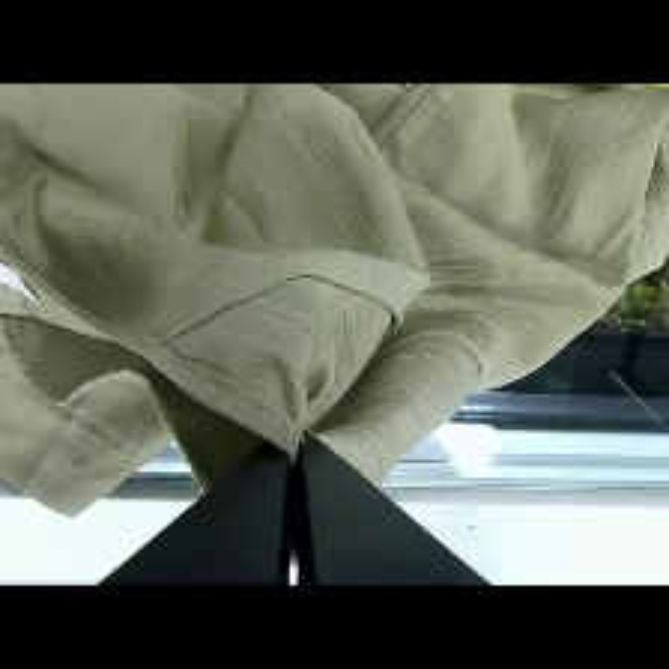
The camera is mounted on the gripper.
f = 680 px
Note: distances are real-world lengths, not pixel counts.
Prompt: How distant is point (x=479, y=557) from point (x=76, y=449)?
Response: ~24.9 cm

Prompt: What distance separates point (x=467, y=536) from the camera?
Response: ~41.6 cm

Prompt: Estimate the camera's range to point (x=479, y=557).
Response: ~42.2 cm

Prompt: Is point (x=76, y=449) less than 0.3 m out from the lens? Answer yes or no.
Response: no

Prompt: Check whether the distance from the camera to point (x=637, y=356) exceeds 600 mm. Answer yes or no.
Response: no

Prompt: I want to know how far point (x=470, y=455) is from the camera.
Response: ~39.6 cm

